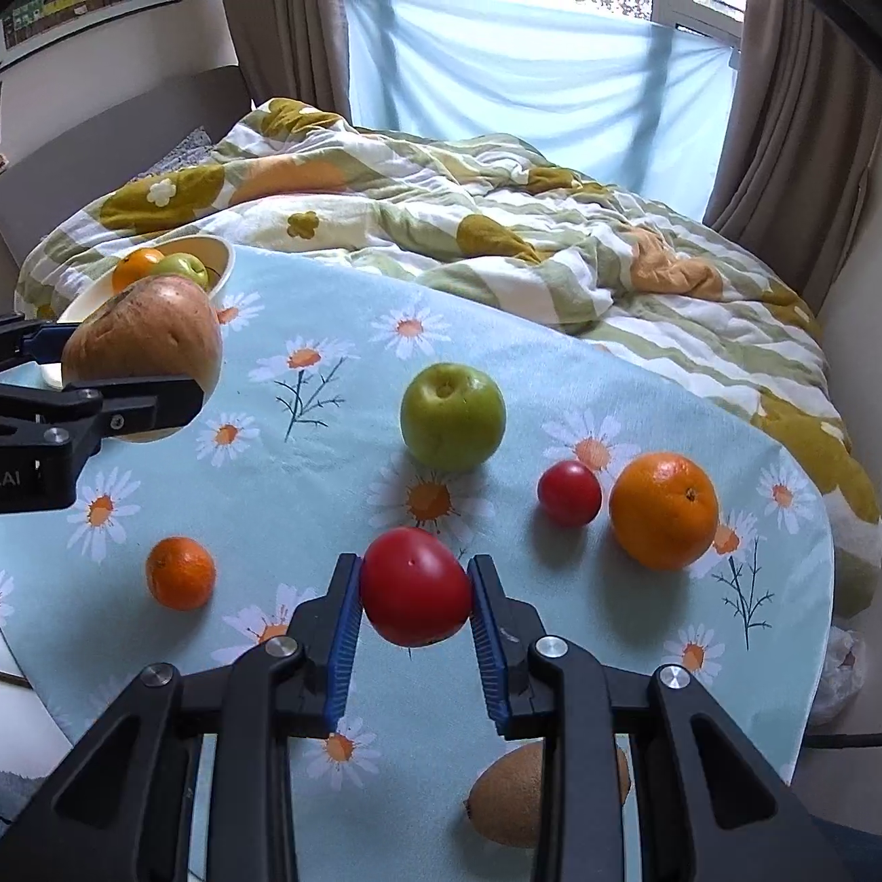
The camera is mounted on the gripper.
Side to side, the width of the green apple located at [453, 408] is about 49 millimetres.
The brown kiwi located at [503, 803] is at a depth of 111 millimetres.
The real-world width of the red tomato located at [416, 589] is close to 28 millimetres.
Between the green apple located at [453, 408] and the cream plate located at [216, 252], the one more in the foreground is the green apple.
The brown kiwi located at [503, 803] and the red tomato located at [416, 589] are 97 millimetres apart.
